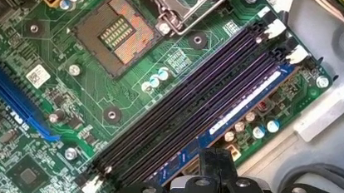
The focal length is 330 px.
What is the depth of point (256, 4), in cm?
21.1
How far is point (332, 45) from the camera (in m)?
0.22
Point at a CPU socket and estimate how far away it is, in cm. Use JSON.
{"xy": [119, 32], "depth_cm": 21.2}
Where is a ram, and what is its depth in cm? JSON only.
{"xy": [246, 105], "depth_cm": 18.6}
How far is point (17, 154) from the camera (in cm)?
22.1
